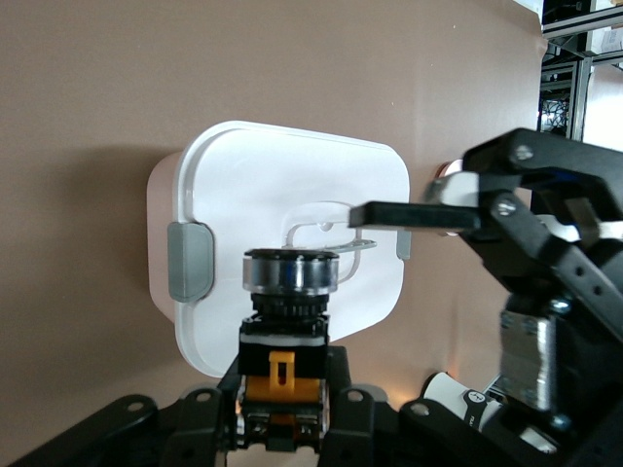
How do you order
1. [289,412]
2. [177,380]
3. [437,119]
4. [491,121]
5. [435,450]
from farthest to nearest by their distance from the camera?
1. [491,121]
2. [437,119]
3. [177,380]
4. [289,412]
5. [435,450]

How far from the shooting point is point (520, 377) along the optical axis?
0.138 meters

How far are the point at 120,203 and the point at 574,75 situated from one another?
6.543ft

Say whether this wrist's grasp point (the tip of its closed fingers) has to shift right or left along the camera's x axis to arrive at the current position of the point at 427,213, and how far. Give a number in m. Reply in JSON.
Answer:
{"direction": "right", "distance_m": 0.053}

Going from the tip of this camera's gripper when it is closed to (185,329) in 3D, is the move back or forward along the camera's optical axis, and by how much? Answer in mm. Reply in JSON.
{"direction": "forward", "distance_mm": 150}

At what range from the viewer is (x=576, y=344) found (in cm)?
14.3

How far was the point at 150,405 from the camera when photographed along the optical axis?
0.369ft

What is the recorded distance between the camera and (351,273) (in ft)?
1.497

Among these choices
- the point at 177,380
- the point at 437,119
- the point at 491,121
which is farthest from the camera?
the point at 491,121

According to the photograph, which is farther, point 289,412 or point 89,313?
point 89,313

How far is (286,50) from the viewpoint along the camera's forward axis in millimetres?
530

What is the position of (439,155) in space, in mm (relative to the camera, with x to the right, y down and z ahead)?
(283, -187, 853)

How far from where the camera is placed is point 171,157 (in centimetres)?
38.7

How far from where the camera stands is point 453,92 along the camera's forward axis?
0.862m

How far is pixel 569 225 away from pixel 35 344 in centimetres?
45.3

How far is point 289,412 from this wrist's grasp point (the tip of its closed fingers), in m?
0.044

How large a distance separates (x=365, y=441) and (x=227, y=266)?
0.840 ft

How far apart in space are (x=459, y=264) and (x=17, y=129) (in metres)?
0.956

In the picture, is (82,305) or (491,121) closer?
(82,305)

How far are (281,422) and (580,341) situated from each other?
0.115 metres

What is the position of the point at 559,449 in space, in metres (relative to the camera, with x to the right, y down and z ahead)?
(0.089, 0.077, 0.136)

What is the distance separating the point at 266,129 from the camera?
1.123ft

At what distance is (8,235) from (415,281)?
732 mm

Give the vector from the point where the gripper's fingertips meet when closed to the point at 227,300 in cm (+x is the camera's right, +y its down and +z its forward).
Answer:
(-6.7, -0.7, 17.0)

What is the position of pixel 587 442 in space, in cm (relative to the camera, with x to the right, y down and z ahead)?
(9.9, 7.4, 13.6)

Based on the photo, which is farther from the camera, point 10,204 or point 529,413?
point 10,204

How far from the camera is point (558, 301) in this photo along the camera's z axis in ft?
0.444
